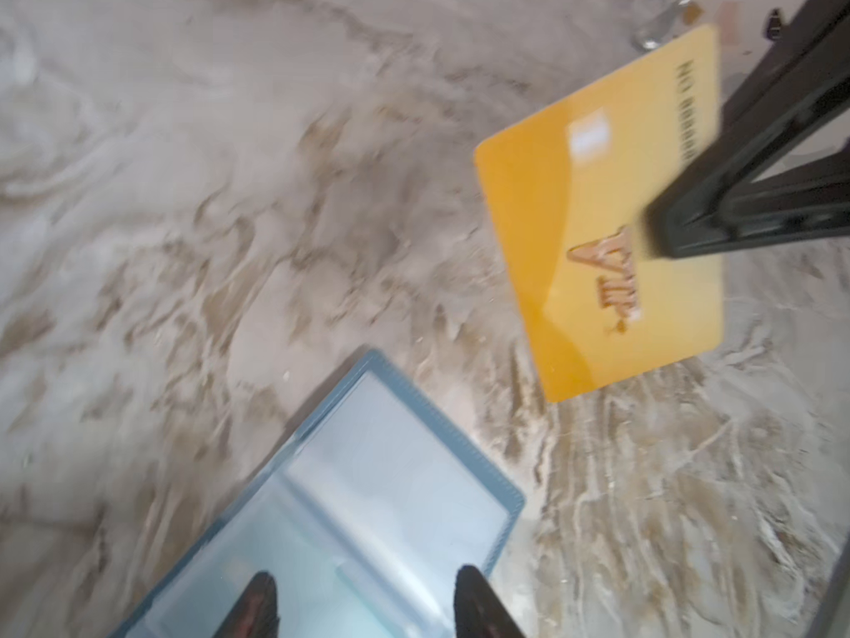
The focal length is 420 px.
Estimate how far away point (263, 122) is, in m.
0.250
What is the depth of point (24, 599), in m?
0.143
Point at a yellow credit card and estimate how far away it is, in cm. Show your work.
Position in the image: (597, 236)
Edges: (591, 83), (675, 361)
Span in the image = sqrt((675 - 591)^2 + (361 - 83)^2) = 290 px
Actual span: about 8.3 cm
Distance from the camera = focal length * actual span / span in the image = 420 * 8.3 / 290 = 12.0 cm
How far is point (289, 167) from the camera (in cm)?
24.4
